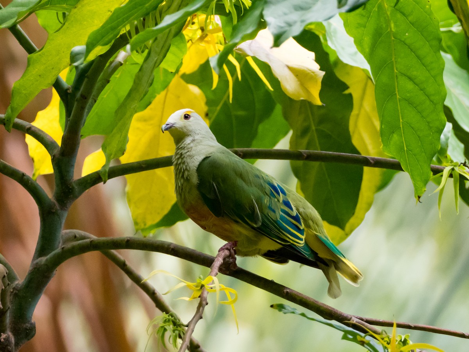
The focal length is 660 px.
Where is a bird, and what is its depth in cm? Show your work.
Pixel: (248, 204)
Edge pixels: (161, 129), (357, 284)
Span in pixels = sqrt((357 - 161)**2 + (284 - 129)**2) = 250 px
Real span ~ 22.0 cm
Distance from the camera = focal length * real span / span in pixels = 660 * 22.0 / 250 = 58.1 cm
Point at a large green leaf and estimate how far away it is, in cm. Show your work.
Pixel: (323, 136)
Edge pixels: (303, 32), (340, 228)
Span in pixels = sqrt((340 - 303)**2 + (228 - 32)**2) = 199 px
Real span ~ 20.4 cm
Distance from the camera = focal length * real span / span in pixels = 660 * 20.4 / 199 = 67.7 cm
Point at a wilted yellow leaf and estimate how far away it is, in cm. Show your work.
Pixel: (362, 142)
Edge pixels: (344, 239), (362, 70)
Span in pixels = sqrt((362 - 344)**2 + (239 - 70)**2) = 170 px
Real span ~ 17.7 cm
Distance from the camera = focal length * real span / span in pixels = 660 * 17.7 / 170 = 68.7 cm
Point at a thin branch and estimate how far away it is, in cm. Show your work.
Pixel: (251, 153)
Edge pixels: (77, 181), (443, 167)
Span in pixels = sqrt((443 - 77)**2 + (181 - 167)**2) = 366 px
Real span ~ 30.2 cm
Distance from the camera = focal length * real span / span in pixels = 660 * 30.2 / 366 = 54.5 cm
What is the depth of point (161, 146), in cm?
69.3
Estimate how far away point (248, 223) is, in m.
0.566
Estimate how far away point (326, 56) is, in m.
0.671
